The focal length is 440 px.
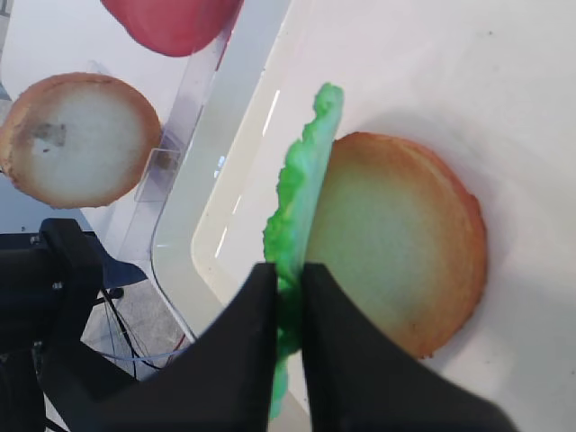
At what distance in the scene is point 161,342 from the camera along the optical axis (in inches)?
73.17

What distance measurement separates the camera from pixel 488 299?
17.2 cm

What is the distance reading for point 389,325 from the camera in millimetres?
182

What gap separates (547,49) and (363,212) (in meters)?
0.09

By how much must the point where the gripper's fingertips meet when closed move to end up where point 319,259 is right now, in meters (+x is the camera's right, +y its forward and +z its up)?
(0.014, 0.085, -0.002)

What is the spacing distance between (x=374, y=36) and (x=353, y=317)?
160mm

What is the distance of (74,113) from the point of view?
26.8cm

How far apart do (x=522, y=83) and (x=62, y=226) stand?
0.43 m

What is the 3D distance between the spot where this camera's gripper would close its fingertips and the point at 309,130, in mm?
48

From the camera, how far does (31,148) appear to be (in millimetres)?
262

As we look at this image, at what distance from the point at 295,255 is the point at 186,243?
0.20m

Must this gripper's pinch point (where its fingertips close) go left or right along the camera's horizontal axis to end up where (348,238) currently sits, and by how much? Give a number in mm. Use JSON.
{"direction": "right", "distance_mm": 27}

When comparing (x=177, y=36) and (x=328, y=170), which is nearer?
(x=328, y=170)

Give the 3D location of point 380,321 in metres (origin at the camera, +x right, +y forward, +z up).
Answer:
(0.038, 0.185, -0.050)

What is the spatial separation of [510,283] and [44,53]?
51.5cm

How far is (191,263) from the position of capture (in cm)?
29.9

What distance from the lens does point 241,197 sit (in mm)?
271

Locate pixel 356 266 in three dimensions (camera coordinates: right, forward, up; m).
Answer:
(0.029, 0.194, -0.028)

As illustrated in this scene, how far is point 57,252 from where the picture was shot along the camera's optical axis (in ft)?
1.39

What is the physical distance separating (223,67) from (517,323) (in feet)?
0.63

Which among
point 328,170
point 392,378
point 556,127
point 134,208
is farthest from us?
point 134,208

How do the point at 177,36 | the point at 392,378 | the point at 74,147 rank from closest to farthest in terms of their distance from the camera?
the point at 392,378, the point at 177,36, the point at 74,147

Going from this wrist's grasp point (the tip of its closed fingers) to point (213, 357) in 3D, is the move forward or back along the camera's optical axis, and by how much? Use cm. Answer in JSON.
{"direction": "back", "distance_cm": 4.9}

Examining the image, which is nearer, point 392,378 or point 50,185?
point 392,378

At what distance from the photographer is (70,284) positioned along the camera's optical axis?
40.4 cm

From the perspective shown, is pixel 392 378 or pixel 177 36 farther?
pixel 177 36

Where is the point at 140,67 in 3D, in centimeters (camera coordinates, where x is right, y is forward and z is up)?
(-11.9, 35.3, 10.8)
